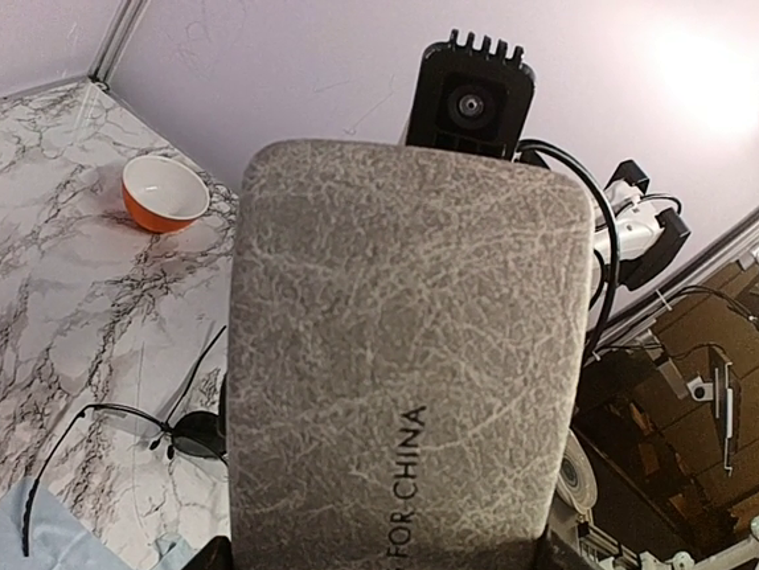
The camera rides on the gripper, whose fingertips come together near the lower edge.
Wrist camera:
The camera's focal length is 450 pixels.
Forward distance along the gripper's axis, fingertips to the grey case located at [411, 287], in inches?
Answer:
0.3 inches.
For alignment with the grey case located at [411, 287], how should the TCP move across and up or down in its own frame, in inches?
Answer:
Right 0.2 inches, up 2.5 inches.
